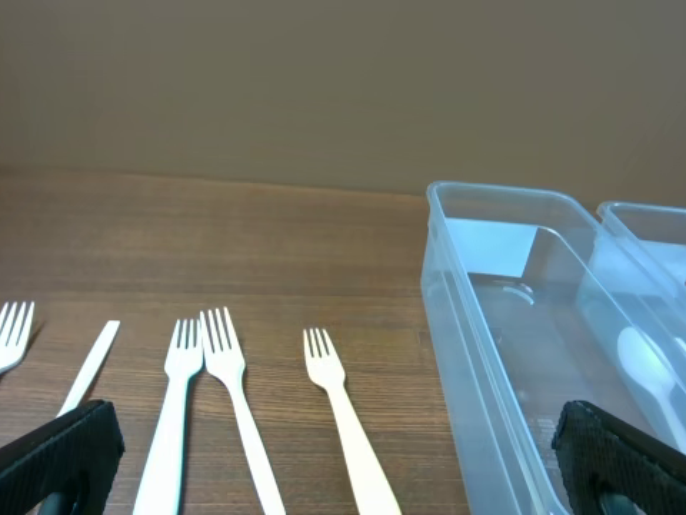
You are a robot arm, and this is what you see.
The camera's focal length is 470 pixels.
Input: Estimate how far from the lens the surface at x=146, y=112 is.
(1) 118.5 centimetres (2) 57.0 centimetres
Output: (2) 57.0 centimetres
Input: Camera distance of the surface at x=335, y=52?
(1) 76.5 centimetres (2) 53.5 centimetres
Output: (2) 53.5 centimetres
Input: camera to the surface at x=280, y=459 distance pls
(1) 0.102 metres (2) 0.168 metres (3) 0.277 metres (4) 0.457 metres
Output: (3) 0.277 metres
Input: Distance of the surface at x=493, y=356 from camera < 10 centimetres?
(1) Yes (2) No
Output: (2) No
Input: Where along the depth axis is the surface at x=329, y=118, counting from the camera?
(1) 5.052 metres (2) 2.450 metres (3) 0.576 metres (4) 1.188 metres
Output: (3) 0.576 metres
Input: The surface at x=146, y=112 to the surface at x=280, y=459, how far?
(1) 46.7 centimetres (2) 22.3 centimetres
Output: (1) 46.7 centimetres
